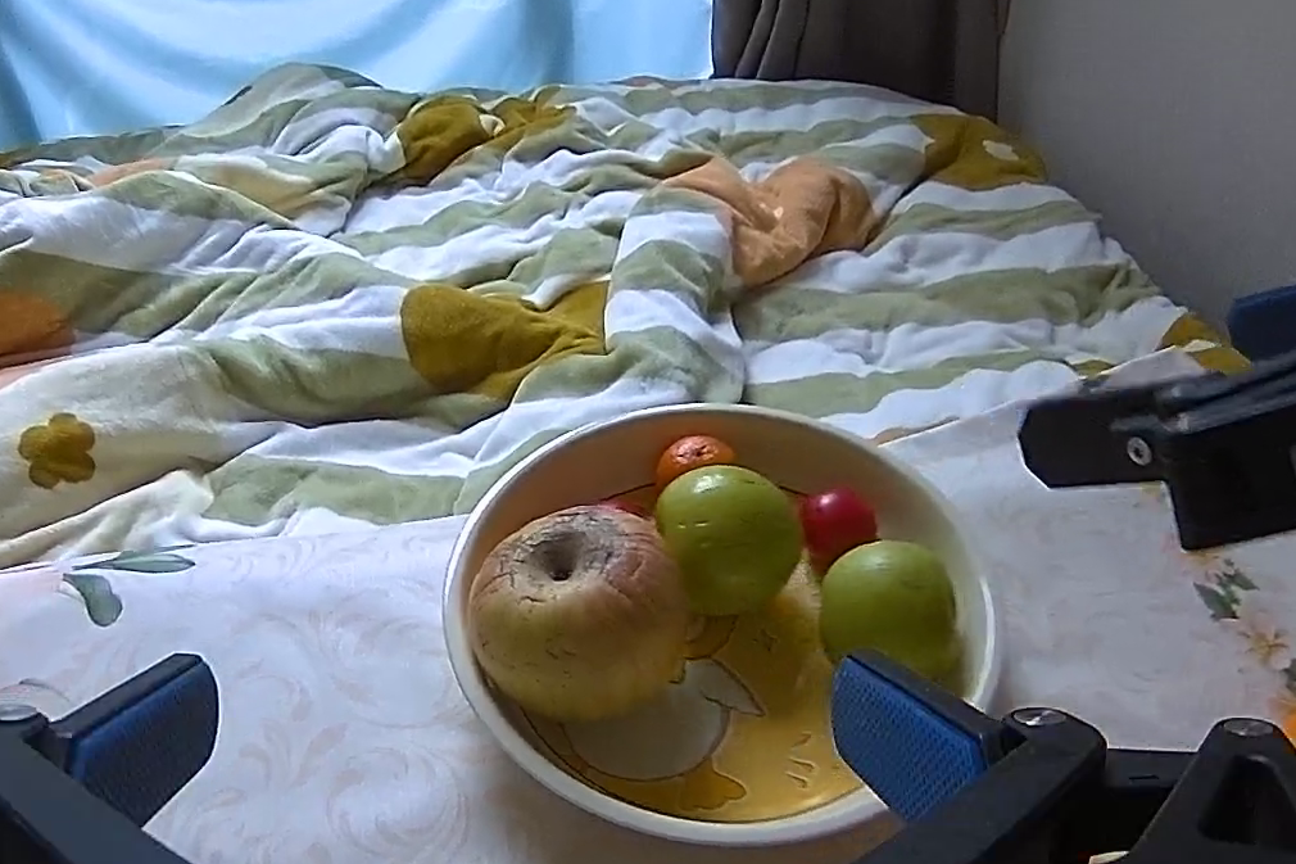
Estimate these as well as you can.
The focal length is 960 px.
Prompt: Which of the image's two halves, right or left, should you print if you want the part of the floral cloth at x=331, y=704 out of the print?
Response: Right.

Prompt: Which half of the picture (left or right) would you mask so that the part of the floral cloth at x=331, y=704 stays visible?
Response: Right.

